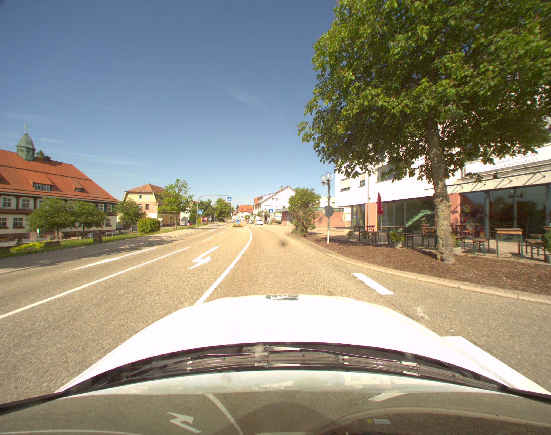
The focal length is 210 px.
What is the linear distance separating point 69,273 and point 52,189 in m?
55.5

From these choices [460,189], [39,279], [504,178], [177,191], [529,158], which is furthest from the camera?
[177,191]

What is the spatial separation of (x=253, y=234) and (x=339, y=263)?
548 inches

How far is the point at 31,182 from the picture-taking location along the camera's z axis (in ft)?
132

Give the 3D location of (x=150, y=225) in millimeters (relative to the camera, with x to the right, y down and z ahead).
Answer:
(-16305, 1127, 26033)

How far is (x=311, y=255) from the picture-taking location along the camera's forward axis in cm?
825

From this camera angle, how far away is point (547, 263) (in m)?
4.97

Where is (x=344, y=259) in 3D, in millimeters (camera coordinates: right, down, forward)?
(2254, 1495, 7195)

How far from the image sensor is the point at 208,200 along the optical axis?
1987 inches

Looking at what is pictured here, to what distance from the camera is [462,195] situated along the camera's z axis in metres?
11.3

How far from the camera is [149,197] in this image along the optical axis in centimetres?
6356

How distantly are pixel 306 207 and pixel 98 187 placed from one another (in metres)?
60.7

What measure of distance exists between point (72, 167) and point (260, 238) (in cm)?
6127

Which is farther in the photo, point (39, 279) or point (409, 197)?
point (409, 197)

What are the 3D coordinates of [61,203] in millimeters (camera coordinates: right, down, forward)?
(-37784, -2210, 35773)

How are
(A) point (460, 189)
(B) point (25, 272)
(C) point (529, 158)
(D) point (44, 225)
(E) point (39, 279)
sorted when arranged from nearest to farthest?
(E) point (39, 279) → (B) point (25, 272) → (C) point (529, 158) → (A) point (460, 189) → (D) point (44, 225)

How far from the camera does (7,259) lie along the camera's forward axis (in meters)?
7.43

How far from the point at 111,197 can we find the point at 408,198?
65.3 metres

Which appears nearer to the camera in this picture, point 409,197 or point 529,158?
point 529,158

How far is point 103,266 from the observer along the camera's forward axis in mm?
6701

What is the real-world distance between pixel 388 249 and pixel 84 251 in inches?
517

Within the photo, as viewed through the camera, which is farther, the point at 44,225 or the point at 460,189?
the point at 44,225

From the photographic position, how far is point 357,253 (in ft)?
25.4
